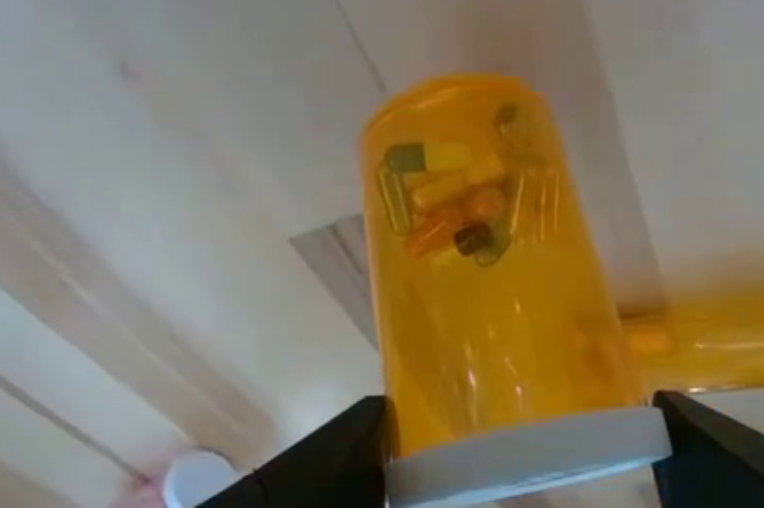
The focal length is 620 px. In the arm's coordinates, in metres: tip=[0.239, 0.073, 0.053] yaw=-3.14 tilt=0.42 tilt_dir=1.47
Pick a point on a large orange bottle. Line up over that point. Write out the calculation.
Large orange bottle: pixel (484, 284)
Going straight down, the gripper lands at: (518, 215)
Error right in the picture: about -0.008 m
Error up in the picture: about 0.027 m, ignoring height (the point only appears below the landing spot because of the viewpoint)
Picture right, in the arm's axes = (cos(yaw), sin(yaw)) = (cos(-3.14), sin(-3.14)) = (-1.000, -0.002)
Picture up, in the arm's axes = (-sin(yaw), cos(yaw)) = (0.002, -1.000)
Move = error right * picture right + error up * picture up = -0.008 * (-1.000, -0.002) + 0.027 * (0.002, -1.000) = (0.008, -0.027) m
Target = tip + move = (0.239, 0.073) + (0.008, -0.027) = (0.247, 0.046) m
Distance to move = sqrt(0.008^2 + (-0.027)^2) = 0.028 m
Lined up before moving (within 0.02 m)? 0.028 >= 0.02, so no
